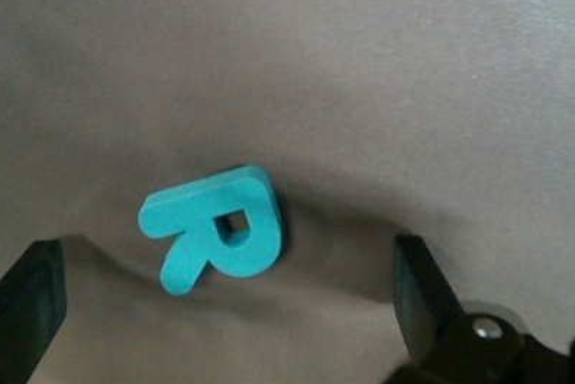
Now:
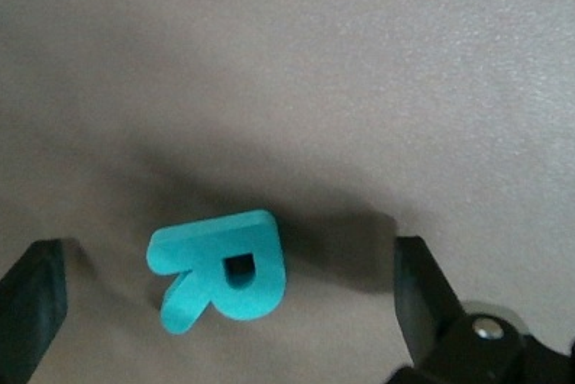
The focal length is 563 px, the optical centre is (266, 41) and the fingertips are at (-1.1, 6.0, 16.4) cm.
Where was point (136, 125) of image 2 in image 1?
[138, 105]
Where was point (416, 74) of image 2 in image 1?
[397, 7]
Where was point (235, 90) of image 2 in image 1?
[217, 48]
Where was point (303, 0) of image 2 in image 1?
out of view
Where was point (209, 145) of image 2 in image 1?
[206, 118]
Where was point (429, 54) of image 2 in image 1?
out of view
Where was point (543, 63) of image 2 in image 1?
out of view
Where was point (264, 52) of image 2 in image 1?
[235, 3]
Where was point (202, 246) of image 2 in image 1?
[195, 205]
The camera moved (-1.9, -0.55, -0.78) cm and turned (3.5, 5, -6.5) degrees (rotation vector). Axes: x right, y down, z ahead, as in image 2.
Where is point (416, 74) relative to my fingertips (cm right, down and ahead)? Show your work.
In image 1: (397, 7)
Lens distortion: small
Without the rotation = (397, 7) rotated by (-3.5, -5, 6.5) degrees = (347, 54)
Shift in x = 347 - 416 = -69 px
Pixels from centre = 347 - 266 = 81 px
Depth = (focal length * move right - pixels from centre * move ahead) / shift = (563 * (-1.9) - 81 * (-0.78)) / (-69) = (-1069.7 - (-63.18)) / (-69) = -1006.52 / (-69) = 14.6 cm
Right of the camera = (x - centre x) * depth / focal length = (416 - 266) * 14.6 / 563 = 3.9 cm
Down from the camera = (y - centre y) * depth / focal length = (74 - 41) * 14.6 / 563 = 0.9 cm
From the fingertips = (right, down, depth) - fingertips = (3.9, 0.9, 14.6) - (-1.1, 6.0, 16.4) = (5.0, -5.1, -1.8) cm
Between the fingers? no
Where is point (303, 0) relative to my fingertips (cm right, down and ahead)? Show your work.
In image 1: out of view, so can't triangulate
Estimated depth: about 14.4 cm
Right of the camera = (x - centre x) * depth / focal length = (303 - 266) * 14.4 / 563 = 0.9 cm
Down from the camera = (y - centre y) * depth / focal length = (0 - 41) * 14.4 / 563 = -1.0 cm
From the fingertips = (right, down, depth) - fingertips = (0.9, -1.0, 14.4) - (-1.1, 6.0, 16.4) = (2.0, -7.0, -2.0) cm
Between the fingers? no
